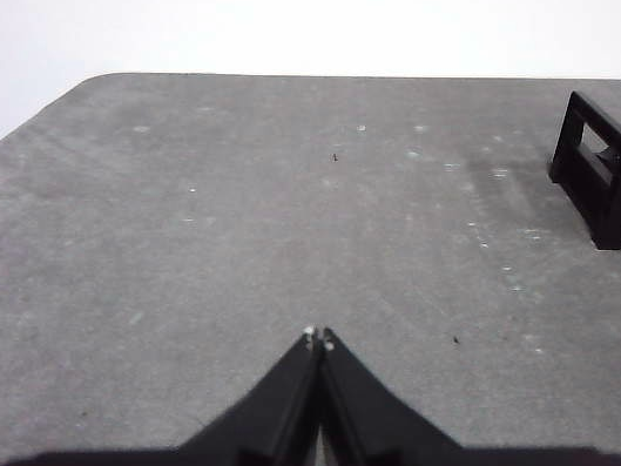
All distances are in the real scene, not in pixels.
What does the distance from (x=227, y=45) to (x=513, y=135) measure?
1.286 feet

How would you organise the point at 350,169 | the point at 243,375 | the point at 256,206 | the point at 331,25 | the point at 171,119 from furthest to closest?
the point at 331,25 > the point at 171,119 > the point at 350,169 > the point at 256,206 > the point at 243,375

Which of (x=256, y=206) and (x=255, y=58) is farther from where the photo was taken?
(x=255, y=58)

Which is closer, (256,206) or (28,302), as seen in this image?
(28,302)

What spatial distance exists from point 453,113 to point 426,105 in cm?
3.8

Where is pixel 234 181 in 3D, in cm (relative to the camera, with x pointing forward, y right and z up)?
(47.1, -6.7, 4.6)

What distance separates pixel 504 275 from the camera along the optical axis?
35.9cm

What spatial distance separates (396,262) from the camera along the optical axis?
370mm

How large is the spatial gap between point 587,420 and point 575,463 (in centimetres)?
24.3

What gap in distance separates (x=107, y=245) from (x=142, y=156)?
0.504 feet

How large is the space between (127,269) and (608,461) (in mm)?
342

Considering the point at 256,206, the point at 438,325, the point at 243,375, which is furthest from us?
the point at 256,206

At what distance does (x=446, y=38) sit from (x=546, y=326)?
20.13 inches

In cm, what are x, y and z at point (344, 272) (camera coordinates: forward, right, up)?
(36.0, 2.3, -2.7)

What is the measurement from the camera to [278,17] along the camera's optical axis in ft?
2.309

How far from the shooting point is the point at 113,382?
0.917ft

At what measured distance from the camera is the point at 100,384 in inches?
10.94

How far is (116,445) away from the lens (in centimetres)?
24.9

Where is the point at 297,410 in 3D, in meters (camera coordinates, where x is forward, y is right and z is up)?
(0.090, -0.002, -0.030)

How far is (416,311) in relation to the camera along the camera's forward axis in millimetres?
327

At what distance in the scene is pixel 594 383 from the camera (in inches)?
10.98

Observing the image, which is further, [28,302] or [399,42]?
[399,42]

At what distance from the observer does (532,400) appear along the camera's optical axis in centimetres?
27.0
